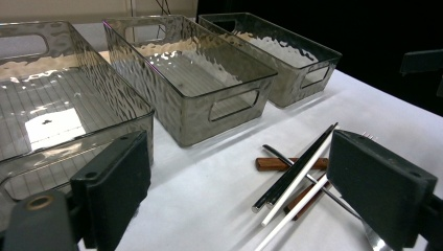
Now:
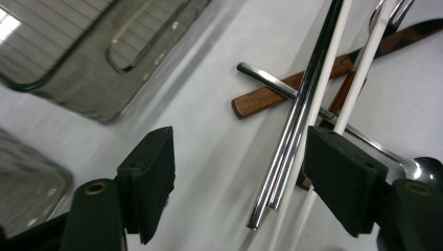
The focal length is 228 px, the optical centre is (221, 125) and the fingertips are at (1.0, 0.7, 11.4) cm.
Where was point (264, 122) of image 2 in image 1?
[273, 177]
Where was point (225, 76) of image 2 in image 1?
[254, 149]
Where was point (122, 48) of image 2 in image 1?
[217, 109]
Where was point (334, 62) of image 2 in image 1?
[319, 159]
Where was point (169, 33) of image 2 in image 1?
[236, 116]
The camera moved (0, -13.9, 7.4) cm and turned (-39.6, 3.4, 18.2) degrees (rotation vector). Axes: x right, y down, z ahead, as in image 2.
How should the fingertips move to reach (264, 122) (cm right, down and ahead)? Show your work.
In image 1: (273, 177)
Lens distortion: small
Without the rotation = (273, 177) rotated by (39.6, -3.4, -18.2) degrees = (251, -7)
Shift in y = -7 - 122 = -129 px
Pixels from centre = -7 - 125 = -132 px
Depth = (focal length * move down - pixels from centre * move ahead) / shift = (228 * (-13.9) - (-132) * 7.4) / (-129) = (-3169.2 - (-976.8)) / (-129) = -2192.4 / (-129) = 17.0 cm
Right of the camera = (x - centre x) * depth / focal length = (264 - 221) * 17.0 / 228 = 3.2 cm
Down from the camera = (y - centre y) * depth / focal length = (122 - 125) * 17.0 / 228 = -0.2 cm
Offset = (right, down, depth) - fingertips = (3.2, -0.2, 17.0) - (1.0, 0.7, 11.4) = (2.2, -0.9, 5.6) cm
Between the fingers? no
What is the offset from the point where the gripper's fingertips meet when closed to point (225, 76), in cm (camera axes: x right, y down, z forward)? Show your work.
In image 1: (254, 149)
Lens distortion: small
Without the rotation = (254, 149) rotated by (39.6, -3.4, -18.2) degrees = (223, -36)
Shift in y = -36 - 76 = -112 px
Pixels from centre = -36 - 125 = -161 px
Depth = (focal length * move down - pixels from centre * move ahead) / shift = (228 * (-13.9) - (-161) * 7.4) / (-112) = (-3169.2 - (-1191.4)) / (-112) = -1977.8 / (-112) = 17.7 cm
Right of the camera = (x - centre x) * depth / focal length = (225 - 221) * 17.7 / 228 = 0.3 cm
Down from the camera = (y - centre y) * depth / focal length = (76 - 125) * 17.7 / 228 = -3.8 cm
Offset = (right, down, depth) - fingertips = (0.3, -3.8, 17.7) - (1.0, 0.7, 11.4) = (-0.7, -4.5, 6.3) cm
Between the fingers? no
